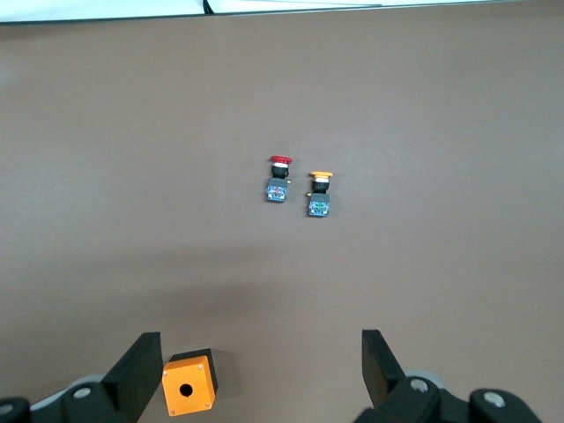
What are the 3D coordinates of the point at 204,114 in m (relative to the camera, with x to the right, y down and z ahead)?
(-0.143, -0.176, 0.607)

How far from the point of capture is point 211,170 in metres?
0.610

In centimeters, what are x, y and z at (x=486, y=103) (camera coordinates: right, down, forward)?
(36.3, -19.7, 60.7)

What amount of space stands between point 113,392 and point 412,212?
1.906ft

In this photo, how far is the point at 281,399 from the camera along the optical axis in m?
0.621

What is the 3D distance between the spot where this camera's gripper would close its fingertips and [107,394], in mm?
72

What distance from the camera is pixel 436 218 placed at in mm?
613

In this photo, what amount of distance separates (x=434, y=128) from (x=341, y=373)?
18.67 inches

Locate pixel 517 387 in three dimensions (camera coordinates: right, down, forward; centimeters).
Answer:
(43.0, 32.1, 62.1)

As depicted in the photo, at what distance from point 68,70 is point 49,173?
0.616 feet

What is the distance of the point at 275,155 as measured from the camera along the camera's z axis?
58.8 centimetres

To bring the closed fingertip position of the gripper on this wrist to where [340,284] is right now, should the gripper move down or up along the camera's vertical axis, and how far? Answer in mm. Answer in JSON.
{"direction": "down", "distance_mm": 69}

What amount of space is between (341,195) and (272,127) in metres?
0.172

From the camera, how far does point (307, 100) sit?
1.990 feet

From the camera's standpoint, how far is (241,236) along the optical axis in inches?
24.13

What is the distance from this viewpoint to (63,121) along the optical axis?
0.607m

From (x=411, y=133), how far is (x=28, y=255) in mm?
725

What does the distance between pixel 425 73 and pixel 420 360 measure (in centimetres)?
52.0

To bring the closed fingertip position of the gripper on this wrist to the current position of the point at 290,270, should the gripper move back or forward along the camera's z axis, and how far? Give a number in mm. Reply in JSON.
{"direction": "forward", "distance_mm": 451}

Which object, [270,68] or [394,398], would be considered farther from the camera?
[270,68]

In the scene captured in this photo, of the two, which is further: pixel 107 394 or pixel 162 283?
pixel 162 283

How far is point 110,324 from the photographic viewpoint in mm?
615

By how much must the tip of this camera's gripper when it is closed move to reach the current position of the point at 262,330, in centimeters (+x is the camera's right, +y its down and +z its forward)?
(-2.9, 15.4, 45.4)

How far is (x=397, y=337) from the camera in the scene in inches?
24.34
